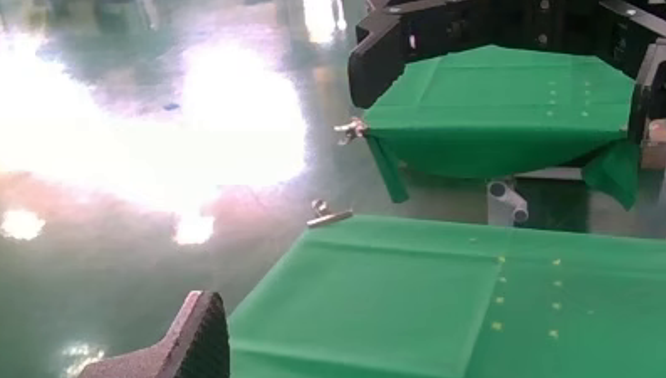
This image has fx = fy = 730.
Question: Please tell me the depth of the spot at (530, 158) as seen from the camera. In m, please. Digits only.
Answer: 1.327

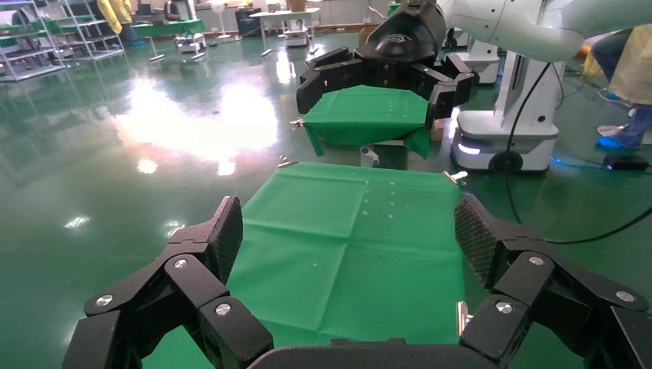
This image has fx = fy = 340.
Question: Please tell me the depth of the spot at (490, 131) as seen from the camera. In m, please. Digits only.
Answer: 1.548

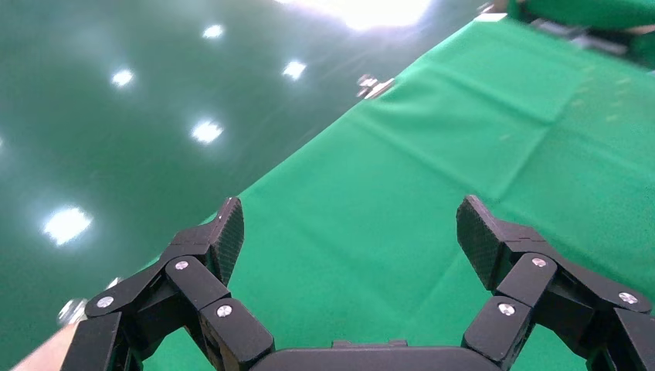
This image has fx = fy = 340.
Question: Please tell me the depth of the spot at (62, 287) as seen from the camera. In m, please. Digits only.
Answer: 0.433

